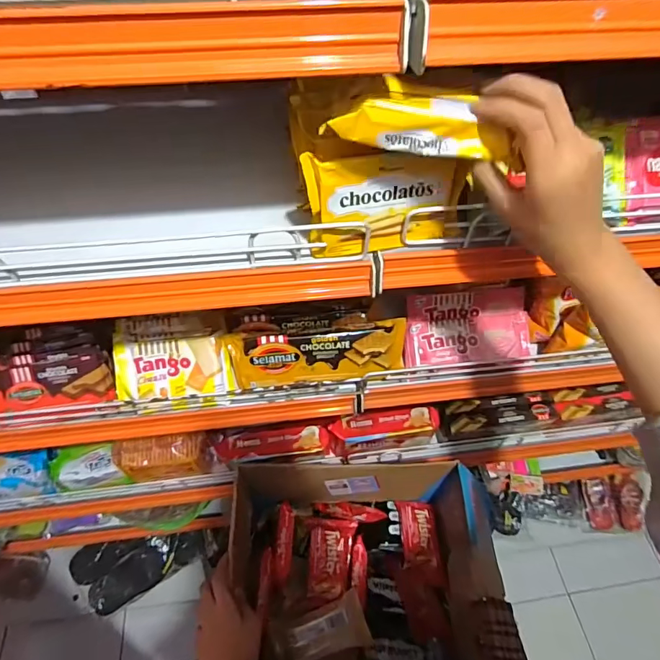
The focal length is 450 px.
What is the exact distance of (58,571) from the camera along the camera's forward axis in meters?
1.199

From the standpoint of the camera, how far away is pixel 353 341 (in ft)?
1.870

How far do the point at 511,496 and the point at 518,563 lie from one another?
233 mm

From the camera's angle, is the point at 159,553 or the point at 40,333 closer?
the point at 40,333

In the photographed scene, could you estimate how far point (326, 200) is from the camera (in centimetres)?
36.2

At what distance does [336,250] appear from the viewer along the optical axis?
15.72 inches

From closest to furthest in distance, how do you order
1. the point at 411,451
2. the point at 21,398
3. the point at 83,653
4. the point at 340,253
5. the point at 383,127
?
the point at 383,127
the point at 340,253
the point at 21,398
the point at 411,451
the point at 83,653

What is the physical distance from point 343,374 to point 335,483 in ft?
0.743

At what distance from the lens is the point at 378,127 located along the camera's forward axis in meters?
0.298

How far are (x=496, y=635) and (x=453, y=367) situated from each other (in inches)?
12.80

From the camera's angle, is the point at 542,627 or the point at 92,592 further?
the point at 542,627

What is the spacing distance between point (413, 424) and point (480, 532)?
201mm

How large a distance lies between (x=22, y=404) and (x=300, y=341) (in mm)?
352

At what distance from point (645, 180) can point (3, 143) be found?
1059 mm

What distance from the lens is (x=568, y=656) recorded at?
1183mm

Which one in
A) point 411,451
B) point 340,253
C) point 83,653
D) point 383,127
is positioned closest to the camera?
point 383,127

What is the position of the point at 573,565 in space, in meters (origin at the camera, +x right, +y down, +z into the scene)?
(0.676, 0.654, 1.239)

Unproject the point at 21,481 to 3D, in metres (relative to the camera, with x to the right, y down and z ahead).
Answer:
(-0.517, 0.255, 0.751)

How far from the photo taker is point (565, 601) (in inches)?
48.28

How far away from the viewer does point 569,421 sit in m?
0.849

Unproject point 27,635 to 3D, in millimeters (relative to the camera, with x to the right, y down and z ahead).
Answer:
(-792, 799, 1171)

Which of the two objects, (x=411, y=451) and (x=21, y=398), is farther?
(x=411, y=451)

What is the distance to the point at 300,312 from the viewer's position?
1.988 ft
